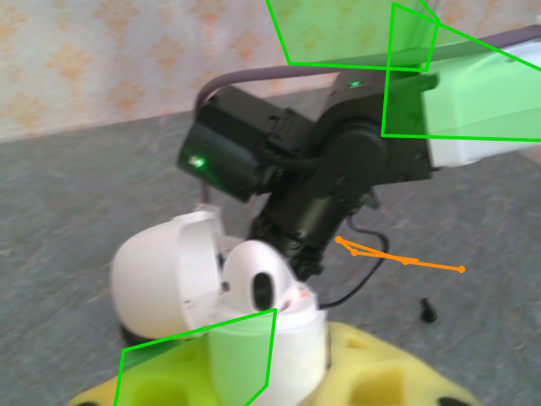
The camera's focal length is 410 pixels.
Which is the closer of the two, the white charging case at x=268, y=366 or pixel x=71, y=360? white charging case at x=268, y=366
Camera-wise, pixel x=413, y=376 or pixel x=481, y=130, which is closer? pixel x=413, y=376
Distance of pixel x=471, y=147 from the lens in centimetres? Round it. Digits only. 22
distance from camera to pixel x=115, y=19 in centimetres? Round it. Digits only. 56
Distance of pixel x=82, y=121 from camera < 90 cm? yes
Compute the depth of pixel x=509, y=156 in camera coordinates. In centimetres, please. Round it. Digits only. 73
